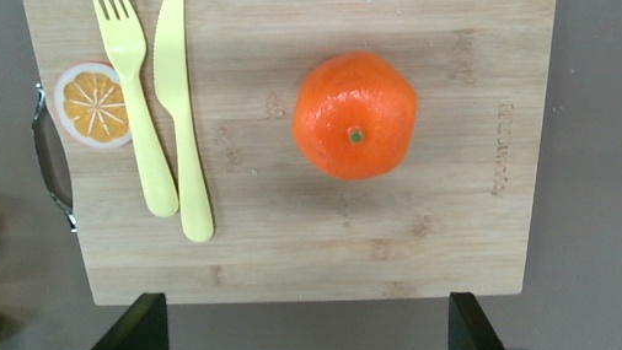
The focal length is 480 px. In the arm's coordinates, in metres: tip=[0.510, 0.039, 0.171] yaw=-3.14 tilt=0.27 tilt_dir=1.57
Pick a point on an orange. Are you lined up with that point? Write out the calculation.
Orange: at (353, 120)
Spot straight below the gripper: (321, 161)
Offset right in the picture ≈ 0.018 m
Offset up in the picture ≈ 0.025 m
Picture right, in the arm's axes = (cos(yaw), sin(yaw)) = (cos(-3.14), sin(-3.14)) = (-1.000, -0.002)
Picture up, in the arm's axes = (-sin(yaw), cos(yaw)) = (0.002, -1.000)
Move = offset right × picture right + offset up × picture up = 0.018 × (-1.000, -0.002) + 0.025 × (0.002, -1.000) = (-0.018, -0.025) m
New position = tip + move = (0.510, 0.039) + (-0.018, -0.025) = (0.492, 0.014) m
Distance to move = √((-0.018)² + (-0.025)²) = 0.031 m
Lined up (within 0.02 m)? 0.031 ≥ 0.02, so no
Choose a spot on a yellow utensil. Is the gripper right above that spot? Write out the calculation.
Yellow utensil: at (170, 65)
Spot straight below the gripper: (321, 161)
Offset right in the picture ≈ -0.096 m
Offset up in the picture ≈ 0.046 m
Picture right, in the arm's axes = (cos(yaw), sin(yaw)) = (cos(-3.14), sin(-3.14)) = (-1.000, -0.002)
Picture up, in the arm's axes = (-sin(yaw), cos(yaw)) = (0.002, -1.000)
Move = offset right × picture right + offset up × picture up = -0.096 × (-1.000, -0.002) + 0.046 × (0.002, -1.000) = (0.096, -0.046) m
New position = tip + move = (0.510, 0.039) + (0.096, -0.046) = (0.606, -0.007) m
Distance to move = √(0.096² + (-0.046)²) = 0.106 m
Lined up (within 0.02 m)? 0.106 ≥ 0.02, so no
